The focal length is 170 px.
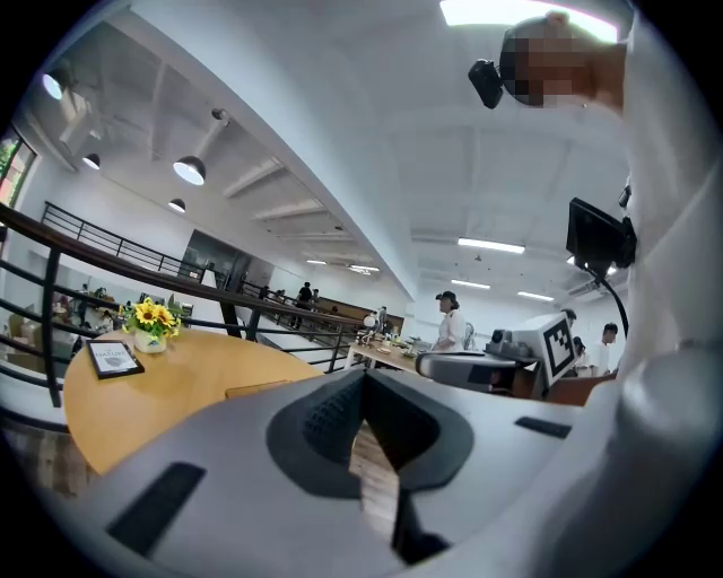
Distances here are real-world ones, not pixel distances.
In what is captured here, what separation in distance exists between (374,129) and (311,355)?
144.70 inches

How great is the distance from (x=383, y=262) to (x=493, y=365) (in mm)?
2893

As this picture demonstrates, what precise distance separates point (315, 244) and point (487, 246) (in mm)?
5162

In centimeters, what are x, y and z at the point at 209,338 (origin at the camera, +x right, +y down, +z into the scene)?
(-77.6, 25.7, 68.5)

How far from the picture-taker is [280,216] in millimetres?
4674

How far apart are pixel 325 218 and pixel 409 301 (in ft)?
12.687

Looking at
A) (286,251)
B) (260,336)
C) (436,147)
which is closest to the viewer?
(436,147)

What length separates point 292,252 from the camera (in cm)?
640.7

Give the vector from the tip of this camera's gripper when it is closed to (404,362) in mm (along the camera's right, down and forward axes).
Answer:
(423, 696, 1487)

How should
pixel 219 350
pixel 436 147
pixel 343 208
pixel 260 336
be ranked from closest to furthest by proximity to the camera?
pixel 219 350, pixel 343 208, pixel 436 147, pixel 260 336

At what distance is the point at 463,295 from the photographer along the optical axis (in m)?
5.457

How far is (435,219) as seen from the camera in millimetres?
3543

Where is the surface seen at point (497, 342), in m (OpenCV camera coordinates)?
(0.184, 0.074, 0.191)

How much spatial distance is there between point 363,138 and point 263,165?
2.675 meters

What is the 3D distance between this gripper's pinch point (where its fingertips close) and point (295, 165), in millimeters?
1594

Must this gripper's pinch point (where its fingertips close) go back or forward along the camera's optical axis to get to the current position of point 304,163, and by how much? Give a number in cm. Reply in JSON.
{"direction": "forward", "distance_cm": 103.5}

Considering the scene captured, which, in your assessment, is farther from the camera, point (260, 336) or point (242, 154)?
point (260, 336)

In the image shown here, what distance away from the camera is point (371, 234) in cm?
230.7

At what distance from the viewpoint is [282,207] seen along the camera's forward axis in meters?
4.475

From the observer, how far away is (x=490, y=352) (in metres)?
0.192

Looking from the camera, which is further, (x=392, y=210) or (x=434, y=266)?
(x=434, y=266)

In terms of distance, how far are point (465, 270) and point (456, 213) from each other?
101.42 inches

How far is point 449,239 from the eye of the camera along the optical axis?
3899mm

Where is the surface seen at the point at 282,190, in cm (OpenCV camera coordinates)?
(-199.4, -248.6, 377.5)

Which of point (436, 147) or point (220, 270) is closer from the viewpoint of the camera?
point (436, 147)

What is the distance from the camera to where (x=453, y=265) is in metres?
5.058

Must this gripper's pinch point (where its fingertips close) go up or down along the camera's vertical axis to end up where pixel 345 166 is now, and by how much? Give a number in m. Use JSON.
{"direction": "up", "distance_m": 1.357}
